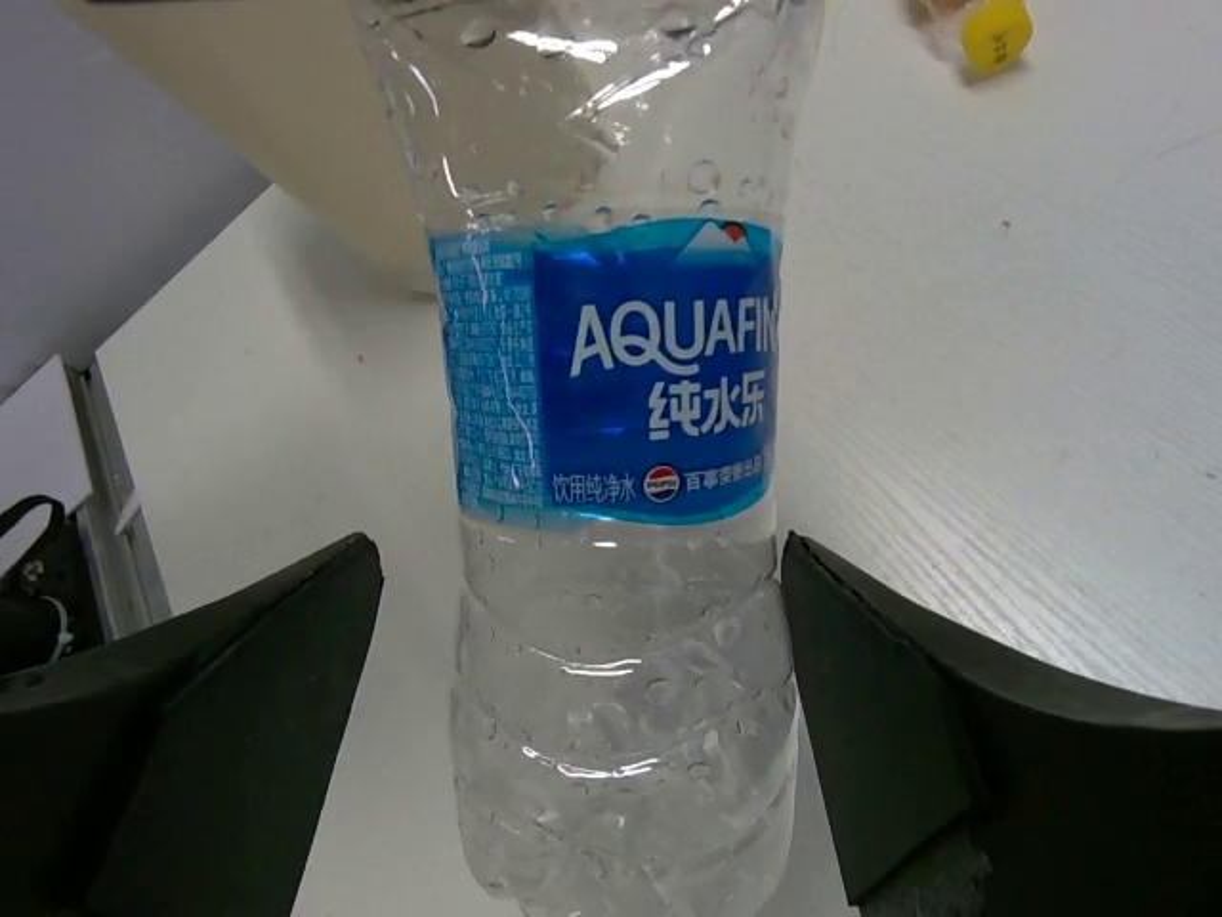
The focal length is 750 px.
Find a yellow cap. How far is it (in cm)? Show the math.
Pixel: (999, 29)
Edge pixels: (961, 36), (1032, 36)
Size in the image = 1032 - 961 = 71 px
Physical size: about 3.5 cm
Depth = focal length * physical size / size in the image = 750 * 3.5 / 71 = 37.0 cm
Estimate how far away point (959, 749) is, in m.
0.074
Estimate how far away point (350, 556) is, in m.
0.132
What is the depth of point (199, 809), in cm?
8.5
